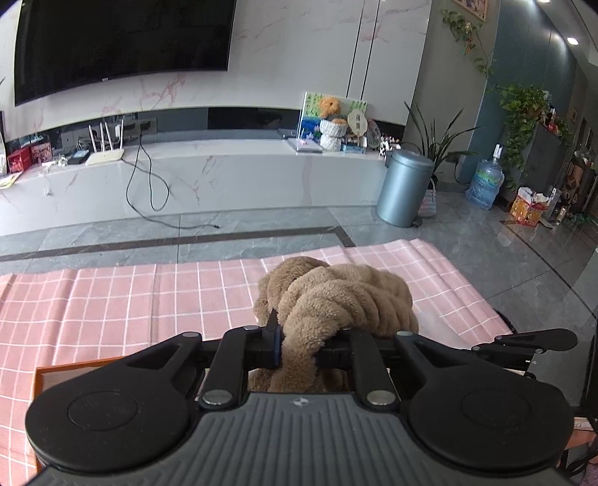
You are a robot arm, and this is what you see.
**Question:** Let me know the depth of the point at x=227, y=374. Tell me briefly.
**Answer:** It's roughly 0.069 metres from the lens.

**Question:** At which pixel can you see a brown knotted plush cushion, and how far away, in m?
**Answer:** x=336, y=295, 0.111 metres

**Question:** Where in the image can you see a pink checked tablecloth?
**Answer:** x=130, y=299

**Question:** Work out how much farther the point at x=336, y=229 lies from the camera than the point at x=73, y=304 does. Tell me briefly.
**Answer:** Around 1.070 metres deeper.

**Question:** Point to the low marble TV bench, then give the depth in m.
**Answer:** x=224, y=172, 1.254 metres

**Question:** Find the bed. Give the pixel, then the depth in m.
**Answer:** There isn't a bed in this view.

